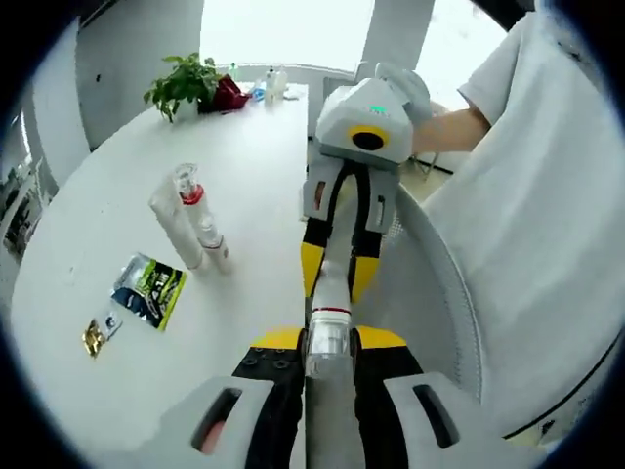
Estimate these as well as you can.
From the viewpoint of this photo, the white tube at [172, 227] is 22 cm away.
From the viewpoint of this photo, the table at [245, 156] is 57 cm away.
In this image, the depth of the red-collared pump bottle at [191, 200] is roughly 26 cm.
The distance between the lens and the small bottle at [217, 249] is 28 cm.
When point [441, 171] and point [235, 96] are compared by distance to the camera, the closer is point [235, 96].
The range offset of point [313, 105] beyond point [297, 97] is 88 cm.
In this image, the depth of point [263, 184] is roughly 50 cm.
Going straight from the white tube at [172, 227] to the small bottle at [217, 249] covers 8 cm.
